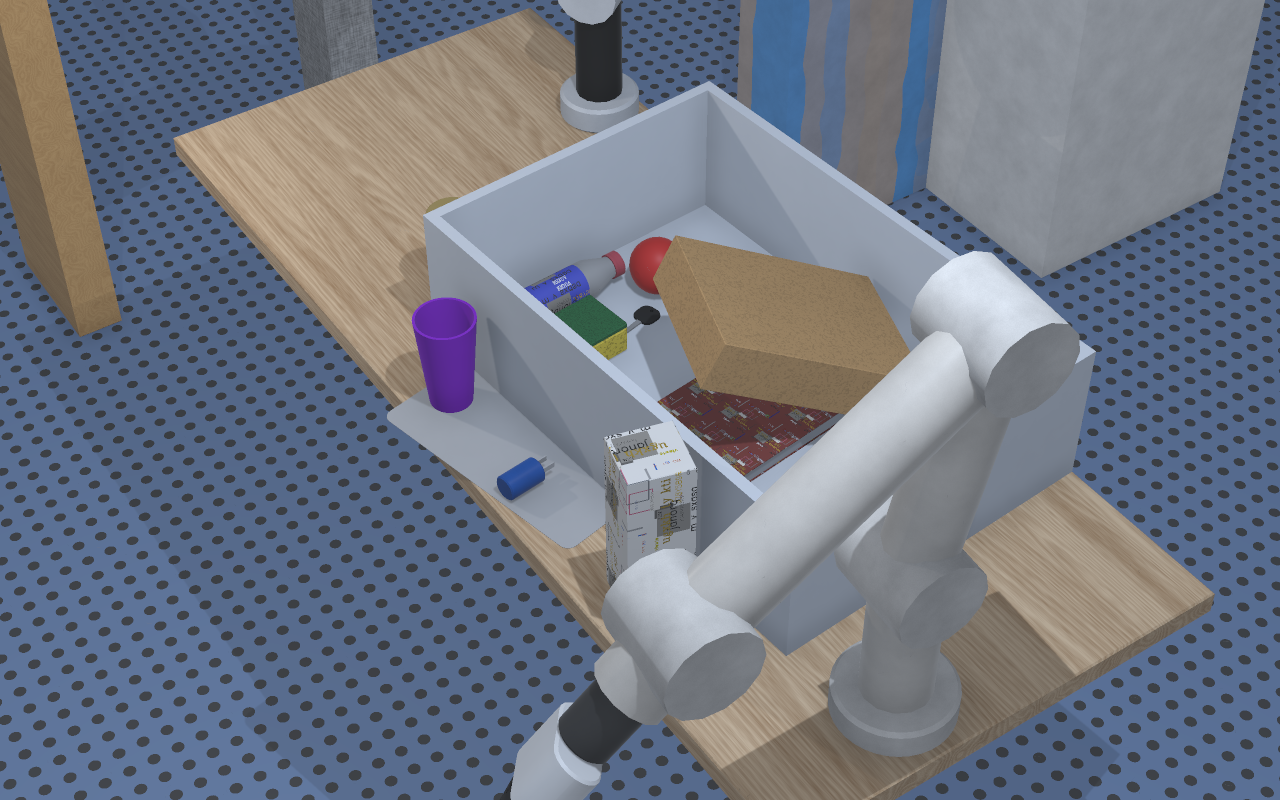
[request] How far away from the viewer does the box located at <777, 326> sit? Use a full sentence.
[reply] The box located at <777, 326> appears at a camera distance of 2.11 m.
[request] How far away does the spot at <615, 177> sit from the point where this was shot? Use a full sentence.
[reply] The spot at <615, 177> lies at roughly 2.36 m from the camera.
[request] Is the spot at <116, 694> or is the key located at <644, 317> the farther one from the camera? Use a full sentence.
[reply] Checking the spot at <116, 694> against the key located at <644, 317>, the farther from the camera turns out to be the spot at <116, 694>.
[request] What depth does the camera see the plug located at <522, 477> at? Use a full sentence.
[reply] In camera coordinates, the plug located at <522, 477> has a depth of 2.13 m.
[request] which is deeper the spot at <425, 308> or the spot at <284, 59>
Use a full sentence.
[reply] Between the spot at <284, 59> and the spot at <425, 308>, the one that lies farther from the camera is the spot at <284, 59>.
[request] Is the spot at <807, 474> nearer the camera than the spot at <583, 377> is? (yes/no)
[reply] yes
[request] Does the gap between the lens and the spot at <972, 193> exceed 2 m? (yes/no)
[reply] yes
